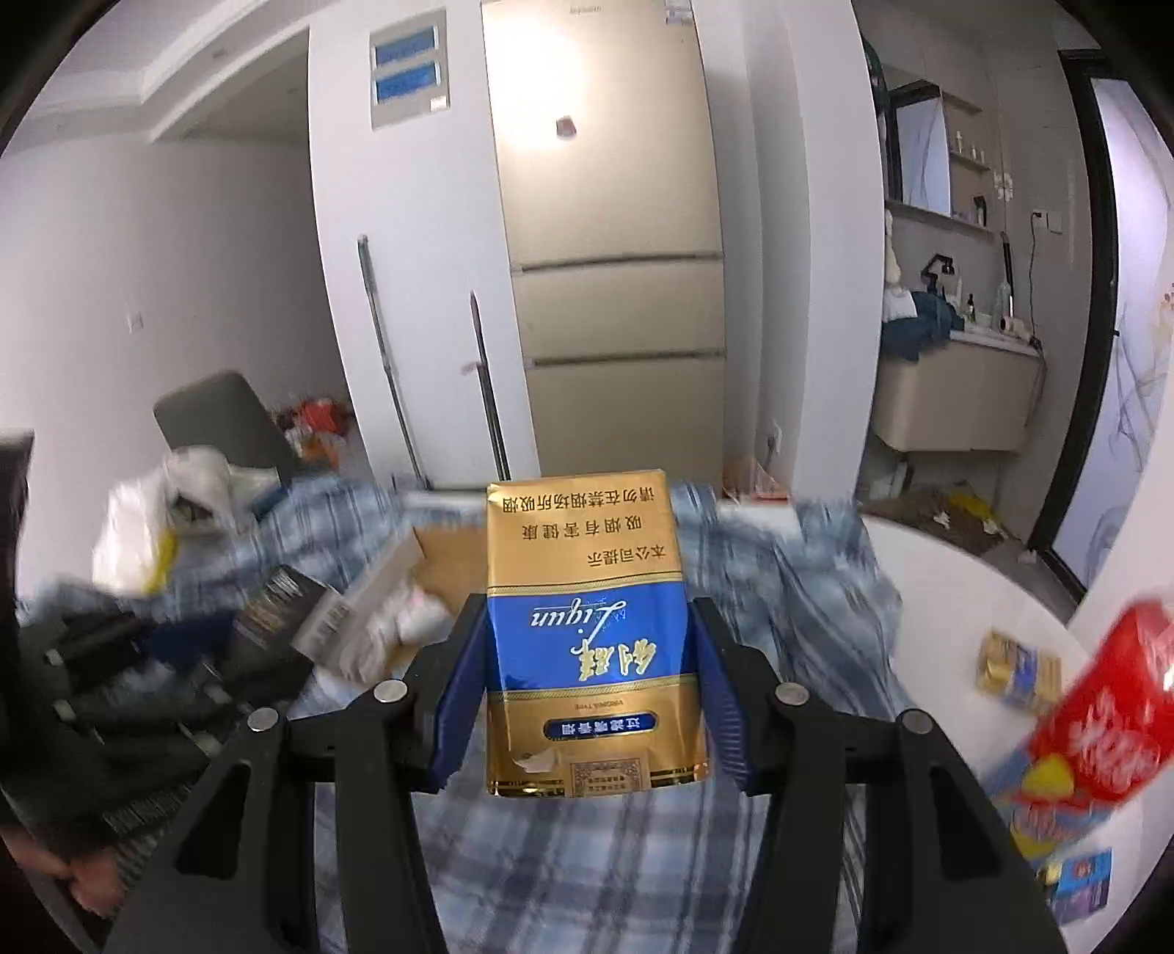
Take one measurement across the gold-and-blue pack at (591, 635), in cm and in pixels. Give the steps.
Physical size ≈ 4.8 cm
Endpoints: (493, 643), (689, 628)
Size in the image = √((689 − 493)² + (643 − 628)²) = 197 px
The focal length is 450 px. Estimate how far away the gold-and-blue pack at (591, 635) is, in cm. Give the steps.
Depth = focal length × physical size ÷ size in the image = 450 × 4.8 ÷ 197 = 11.0 cm
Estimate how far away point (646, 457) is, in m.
1.239
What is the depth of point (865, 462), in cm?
164.9
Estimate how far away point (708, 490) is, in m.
0.497
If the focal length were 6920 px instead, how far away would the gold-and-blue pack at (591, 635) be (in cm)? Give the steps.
Depth = focal length × physical size ÷ size in the image = 6920 × 4.8 ÷ 197 = 168.6 cm
